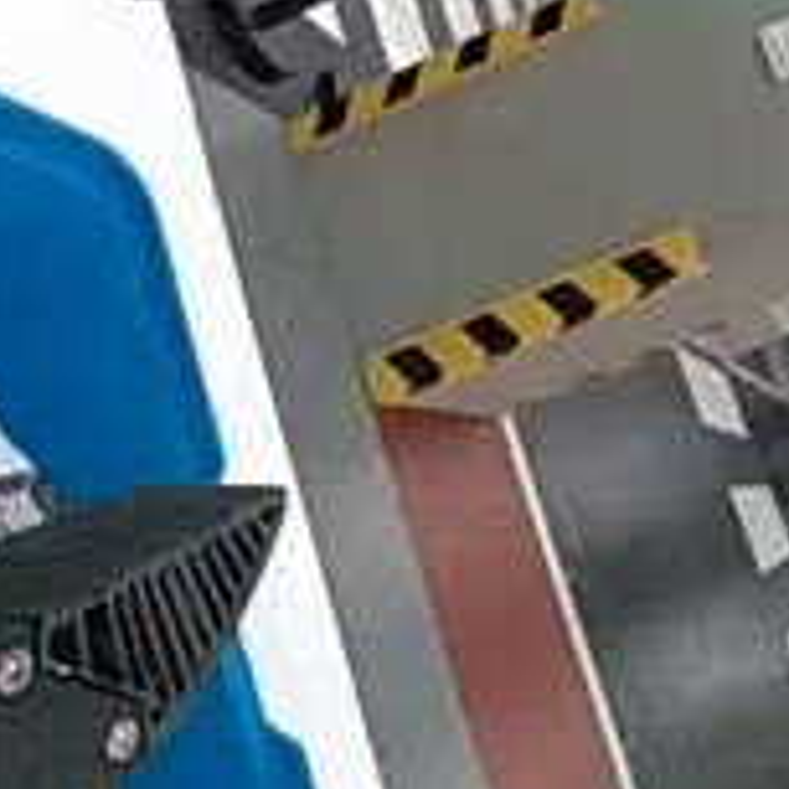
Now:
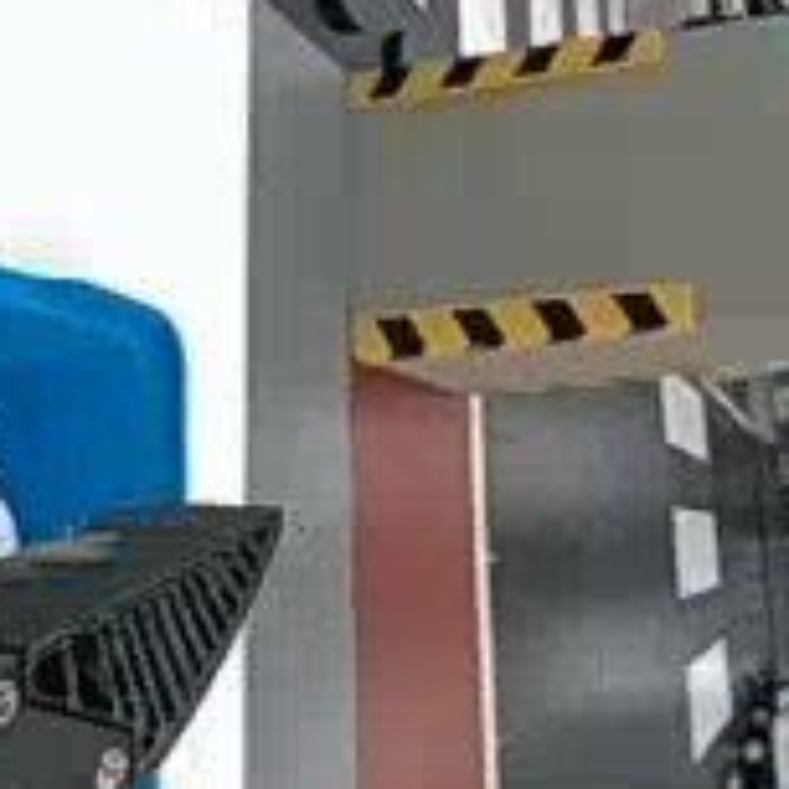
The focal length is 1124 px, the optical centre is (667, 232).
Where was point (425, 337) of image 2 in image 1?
[439, 361]
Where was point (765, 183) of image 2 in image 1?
[734, 107]
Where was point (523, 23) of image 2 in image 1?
[448, 42]
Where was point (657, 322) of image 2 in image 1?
[666, 274]
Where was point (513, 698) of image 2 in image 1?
[627, 705]
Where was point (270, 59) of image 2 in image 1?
[203, 117]
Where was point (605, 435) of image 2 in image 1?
[642, 431]
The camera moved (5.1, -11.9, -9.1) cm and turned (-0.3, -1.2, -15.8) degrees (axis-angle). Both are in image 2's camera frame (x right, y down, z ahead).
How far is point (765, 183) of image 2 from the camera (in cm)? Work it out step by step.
In image 1: (734, 107)
Lens distortion: small
Without the rotation = (734, 107) rotated by (0.3, 1.2, 15.8) degrees = (790, 127)
Parallax in y = 127 - 183 = -56 px
Pixels from centre = 127 - 232 = -105 px
Depth = (focal length * move down - pixels from centre * move ahead) / parallax = (1124 * (-11.9) - (-105) * (-9.1)) / (-56) = (-13375.6 - 955.5) / (-56) = -14331.1 / (-56) = 255.9 cm
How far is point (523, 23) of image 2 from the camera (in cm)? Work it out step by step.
In image 1: (448, 42)
Lens distortion: small
Without the rotation = (448, 42) rotated by (0.3, 1.2, 15.8) degrees = (532, -12)
Parallax in y = -12 - 23 = -35 px
Pixels from centre = -12 - 232 = -244 px
Depth = (focal length * move down - pixels from centre * move ahead) / parallax = (1124 * (-11.9) - (-244) * (-9.1)) / (-35) = (-13375.6 - 2220.4) / (-35) = -15596 / (-35) = 445.6 cm
